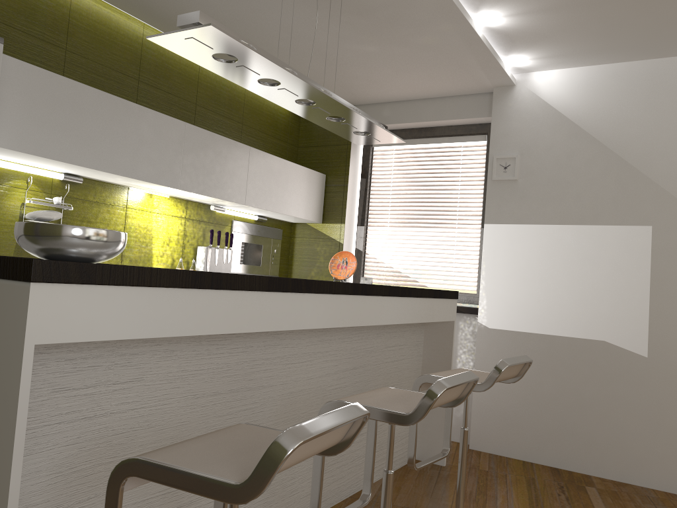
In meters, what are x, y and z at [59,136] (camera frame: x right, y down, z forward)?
(-1.42, -0.59, 2.97)

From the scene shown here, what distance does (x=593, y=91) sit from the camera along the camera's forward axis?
4.02 meters

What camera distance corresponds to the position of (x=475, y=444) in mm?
4235

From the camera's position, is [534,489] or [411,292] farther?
[534,489]

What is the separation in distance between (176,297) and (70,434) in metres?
0.48

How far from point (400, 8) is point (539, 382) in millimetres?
2602

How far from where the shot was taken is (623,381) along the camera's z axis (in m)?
3.79

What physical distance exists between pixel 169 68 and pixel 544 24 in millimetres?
2439

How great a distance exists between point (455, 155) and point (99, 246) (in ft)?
11.8

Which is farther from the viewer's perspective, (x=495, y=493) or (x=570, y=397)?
(x=570, y=397)

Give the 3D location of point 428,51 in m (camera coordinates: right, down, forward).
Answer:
(0.58, -1.31, 3.80)

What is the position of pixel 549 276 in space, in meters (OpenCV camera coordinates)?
(1.46, 0.16, 4.07)

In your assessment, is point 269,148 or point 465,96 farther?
point 269,148

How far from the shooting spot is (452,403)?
2.16m

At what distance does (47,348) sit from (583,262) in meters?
3.42

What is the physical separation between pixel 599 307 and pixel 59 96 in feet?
11.4

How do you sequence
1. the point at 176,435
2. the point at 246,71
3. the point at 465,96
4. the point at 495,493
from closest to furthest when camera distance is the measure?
1. the point at 176,435
2. the point at 246,71
3. the point at 495,493
4. the point at 465,96

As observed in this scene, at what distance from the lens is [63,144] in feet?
9.83

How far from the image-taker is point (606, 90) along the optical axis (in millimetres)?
3981

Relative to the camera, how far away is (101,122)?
318 cm

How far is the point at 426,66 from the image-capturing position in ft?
13.3

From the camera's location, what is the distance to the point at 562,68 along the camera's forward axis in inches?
163

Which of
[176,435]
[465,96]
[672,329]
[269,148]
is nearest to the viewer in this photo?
[176,435]
